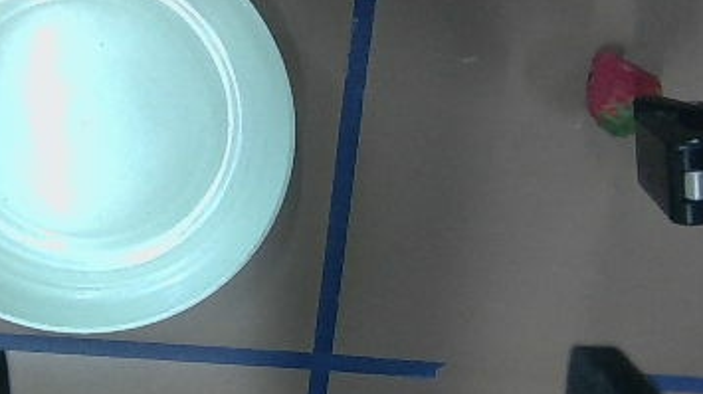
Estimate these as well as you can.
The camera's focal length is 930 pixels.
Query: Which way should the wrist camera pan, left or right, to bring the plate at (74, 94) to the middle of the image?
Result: Left.
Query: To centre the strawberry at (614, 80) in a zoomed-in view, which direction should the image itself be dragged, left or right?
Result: Left.
